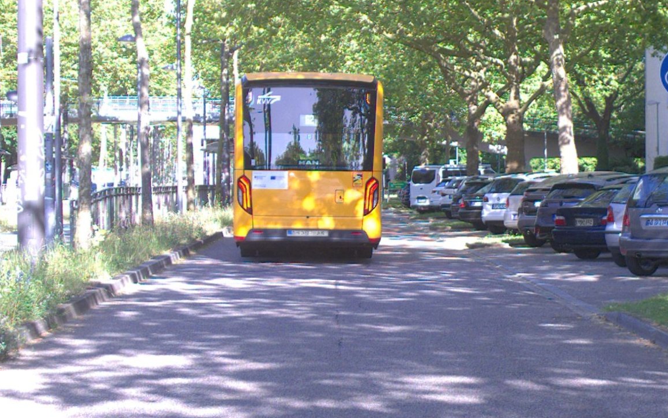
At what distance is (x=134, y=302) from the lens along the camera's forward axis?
21.6 meters

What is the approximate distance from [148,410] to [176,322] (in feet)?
23.0

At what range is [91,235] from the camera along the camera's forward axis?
28984mm

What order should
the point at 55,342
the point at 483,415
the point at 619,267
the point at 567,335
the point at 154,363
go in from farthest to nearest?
the point at 619,267, the point at 567,335, the point at 55,342, the point at 154,363, the point at 483,415

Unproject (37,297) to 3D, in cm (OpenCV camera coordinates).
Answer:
(-276, 81, 1837)

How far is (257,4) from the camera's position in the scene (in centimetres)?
5646

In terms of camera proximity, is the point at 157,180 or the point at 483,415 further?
the point at 157,180

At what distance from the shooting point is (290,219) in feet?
108

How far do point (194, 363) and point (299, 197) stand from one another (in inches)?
695

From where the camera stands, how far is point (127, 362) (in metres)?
15.3

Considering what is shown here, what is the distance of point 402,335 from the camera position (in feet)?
58.5

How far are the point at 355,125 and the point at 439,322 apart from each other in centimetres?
1396

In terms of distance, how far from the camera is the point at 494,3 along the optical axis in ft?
208

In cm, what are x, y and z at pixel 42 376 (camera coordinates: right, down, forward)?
(-208, 119, 1410)

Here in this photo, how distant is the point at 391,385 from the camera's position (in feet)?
45.1

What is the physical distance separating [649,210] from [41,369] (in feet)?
49.3

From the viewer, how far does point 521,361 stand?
1550 cm

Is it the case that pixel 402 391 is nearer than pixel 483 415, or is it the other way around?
pixel 483 415

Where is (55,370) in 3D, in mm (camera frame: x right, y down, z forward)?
(-2055, 1180, 14597)

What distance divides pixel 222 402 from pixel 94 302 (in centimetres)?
831

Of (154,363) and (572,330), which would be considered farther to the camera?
(572,330)

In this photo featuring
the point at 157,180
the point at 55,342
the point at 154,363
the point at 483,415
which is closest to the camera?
the point at 483,415

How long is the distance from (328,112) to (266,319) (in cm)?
1338
